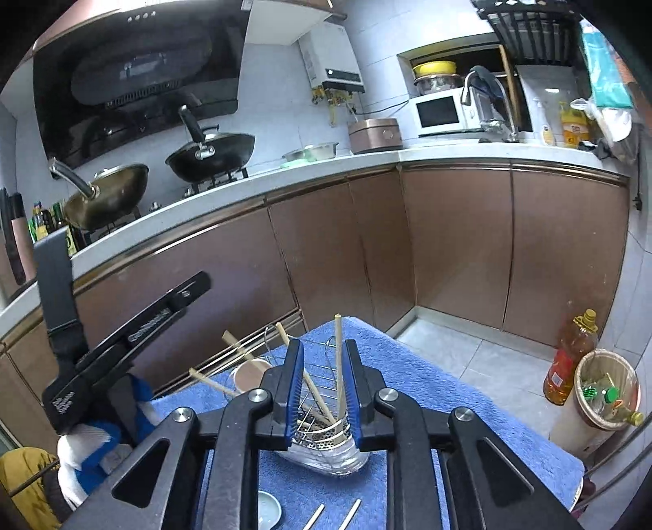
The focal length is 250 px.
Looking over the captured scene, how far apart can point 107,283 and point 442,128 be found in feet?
5.17

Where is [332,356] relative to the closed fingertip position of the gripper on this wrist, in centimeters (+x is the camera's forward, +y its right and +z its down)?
(31.5, 1.7, 9.7)

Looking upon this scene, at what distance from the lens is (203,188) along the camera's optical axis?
31.20 inches

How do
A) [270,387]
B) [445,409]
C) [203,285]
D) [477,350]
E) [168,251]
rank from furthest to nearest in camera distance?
[477,350] → [168,251] → [445,409] → [203,285] → [270,387]

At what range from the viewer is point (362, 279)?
88.0cm

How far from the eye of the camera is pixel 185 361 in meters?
0.53

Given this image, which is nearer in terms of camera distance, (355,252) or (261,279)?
(261,279)

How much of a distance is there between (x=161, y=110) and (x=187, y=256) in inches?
29.74

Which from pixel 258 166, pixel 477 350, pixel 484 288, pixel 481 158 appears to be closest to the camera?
pixel 481 158

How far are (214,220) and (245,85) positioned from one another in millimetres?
970

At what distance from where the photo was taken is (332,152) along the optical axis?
1.04 m

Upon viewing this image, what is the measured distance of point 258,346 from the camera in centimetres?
64.9

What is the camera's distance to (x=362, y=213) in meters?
0.82

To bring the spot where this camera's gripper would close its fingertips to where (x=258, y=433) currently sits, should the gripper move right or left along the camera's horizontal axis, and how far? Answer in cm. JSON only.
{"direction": "left", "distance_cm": 2.1}

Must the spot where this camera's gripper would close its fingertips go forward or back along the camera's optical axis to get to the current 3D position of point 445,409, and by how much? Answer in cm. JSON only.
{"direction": "forward", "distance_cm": 15.7}

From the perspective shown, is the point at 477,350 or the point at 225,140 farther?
the point at 477,350

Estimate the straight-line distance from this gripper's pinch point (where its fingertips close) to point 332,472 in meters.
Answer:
0.22

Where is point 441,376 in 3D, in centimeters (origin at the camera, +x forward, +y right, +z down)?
(33.7, 18.4, 14.2)

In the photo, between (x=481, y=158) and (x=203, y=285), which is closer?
(x=203, y=285)

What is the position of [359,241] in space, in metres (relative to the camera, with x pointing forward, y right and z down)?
(0.832, 0.125, -0.142)

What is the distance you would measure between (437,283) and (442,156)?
0.54 m

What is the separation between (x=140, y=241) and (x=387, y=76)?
1613 millimetres

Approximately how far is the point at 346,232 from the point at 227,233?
1.266 feet

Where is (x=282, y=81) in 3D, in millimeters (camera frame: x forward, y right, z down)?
(1038, -221, -1118)

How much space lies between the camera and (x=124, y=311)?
0.42m

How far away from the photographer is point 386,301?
3.306 ft

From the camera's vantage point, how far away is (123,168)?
1.531 ft
